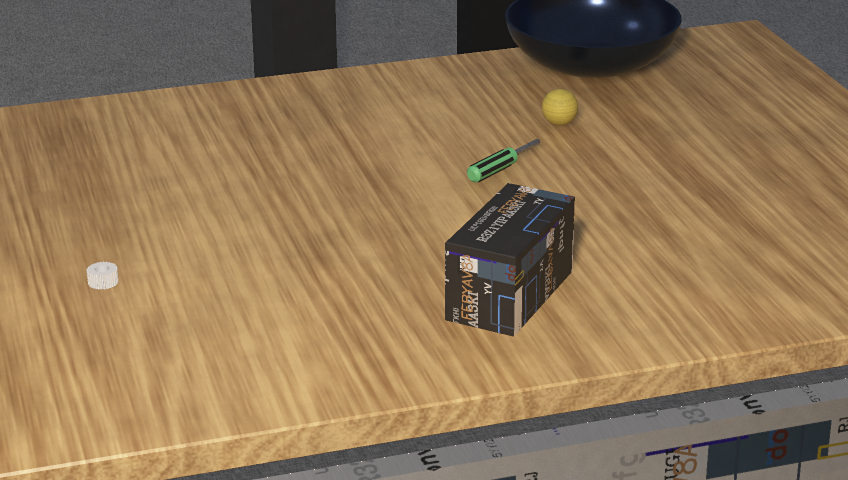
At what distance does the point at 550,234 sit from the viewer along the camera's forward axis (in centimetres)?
160.2

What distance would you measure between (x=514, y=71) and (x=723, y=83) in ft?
0.755

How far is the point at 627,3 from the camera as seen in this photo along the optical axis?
2.165 meters

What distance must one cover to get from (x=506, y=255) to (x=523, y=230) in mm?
47

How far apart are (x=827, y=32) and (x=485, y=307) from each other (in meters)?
3.260

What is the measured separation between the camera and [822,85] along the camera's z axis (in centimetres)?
205.3

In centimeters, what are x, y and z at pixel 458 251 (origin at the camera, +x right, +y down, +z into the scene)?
(2.9, 1.0, 156.0)

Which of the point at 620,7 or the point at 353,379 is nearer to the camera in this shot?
the point at 353,379

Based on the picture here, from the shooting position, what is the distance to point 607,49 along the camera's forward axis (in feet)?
6.573

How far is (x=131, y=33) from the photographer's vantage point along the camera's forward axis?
466.3 cm

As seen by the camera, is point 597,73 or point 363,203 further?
point 597,73

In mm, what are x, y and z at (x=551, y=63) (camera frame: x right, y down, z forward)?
(138, -191, 2041)

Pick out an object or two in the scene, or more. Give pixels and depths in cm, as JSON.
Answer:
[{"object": "ball", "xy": [559, 107], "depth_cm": 193.7}, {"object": "bowl", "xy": [593, 32], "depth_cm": 216.6}]

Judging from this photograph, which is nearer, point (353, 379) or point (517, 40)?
point (353, 379)

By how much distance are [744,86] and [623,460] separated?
1004 mm

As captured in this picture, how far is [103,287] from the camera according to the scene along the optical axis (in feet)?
5.414

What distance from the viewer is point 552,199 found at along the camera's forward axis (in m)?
1.633

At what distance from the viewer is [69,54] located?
178.72 inches
